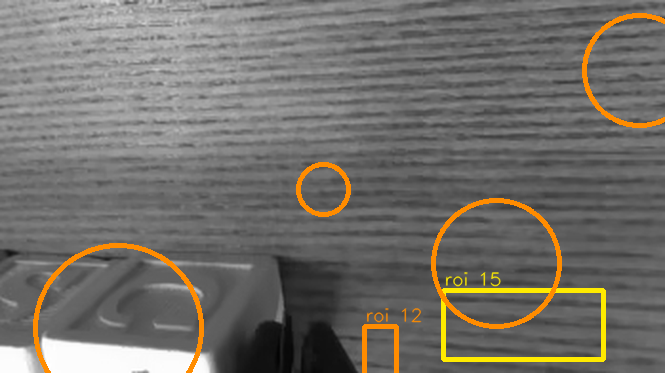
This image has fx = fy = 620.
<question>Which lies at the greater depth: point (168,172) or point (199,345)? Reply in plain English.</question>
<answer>That's point (168,172).</answer>
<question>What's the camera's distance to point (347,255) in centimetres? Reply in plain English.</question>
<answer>Close to 11.0cm.</answer>
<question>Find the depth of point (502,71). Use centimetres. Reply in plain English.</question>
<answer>Around 9.3cm.</answer>
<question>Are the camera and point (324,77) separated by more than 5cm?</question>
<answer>yes</answer>
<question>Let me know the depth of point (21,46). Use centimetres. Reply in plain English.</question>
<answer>About 11.0cm from the camera.</answer>
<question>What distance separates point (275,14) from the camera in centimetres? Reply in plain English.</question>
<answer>9.7cm or so.</answer>
